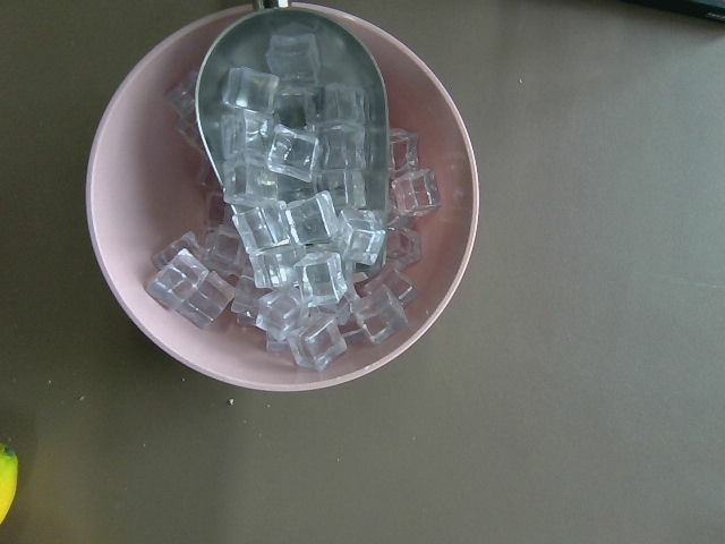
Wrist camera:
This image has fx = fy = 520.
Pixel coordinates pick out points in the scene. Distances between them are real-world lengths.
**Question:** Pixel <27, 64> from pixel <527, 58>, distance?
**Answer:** approximately 34.8 centimeters

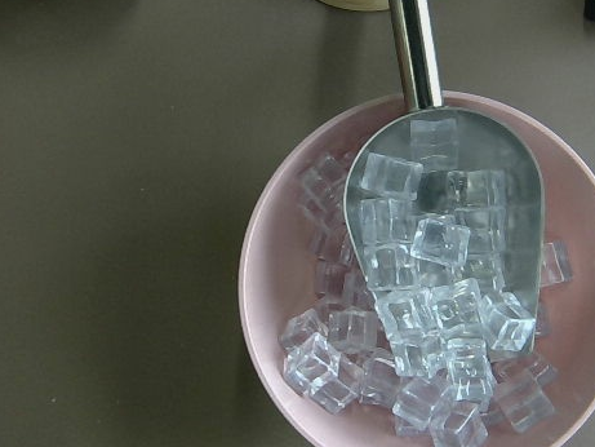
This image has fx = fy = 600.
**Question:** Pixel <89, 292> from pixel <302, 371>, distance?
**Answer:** approximately 15.8 centimeters

